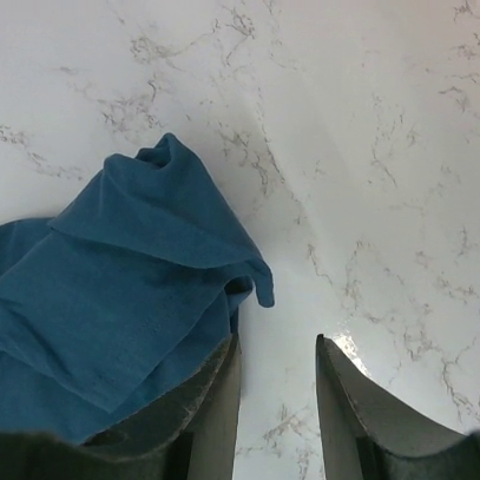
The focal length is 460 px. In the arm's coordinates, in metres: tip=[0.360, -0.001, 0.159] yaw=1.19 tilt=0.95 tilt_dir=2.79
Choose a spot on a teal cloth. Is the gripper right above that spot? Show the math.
Teal cloth: pixel (56, 324)
Going straight down, the gripper lands at: (287, 335)
Gap right in the picture ≈ -0.118 m
Gap up in the picture ≈ 0.008 m
Picture right, in the arm's axes = (cos(yaw), sin(yaw)) = (cos(1.19), sin(1.19)) = (0.372, 0.928)
Picture up, in the arm's axes = (-sin(yaw), cos(yaw)) = (-0.928, 0.372)
Move = gap right · picture right + gap up · picture up = -0.118 · (0.372, 0.928) + 0.008 · (-0.928, 0.372) = (-0.051, -0.107) m
Goal = tip + move = (0.360, -0.001) + (-0.051, -0.107) = (0.309, -0.108) m
Length of the move = √((-0.051)² + (-0.107)²) = 0.119 m
Lined up (within 0.02 m)? 0.119 ≥ 0.02, so no
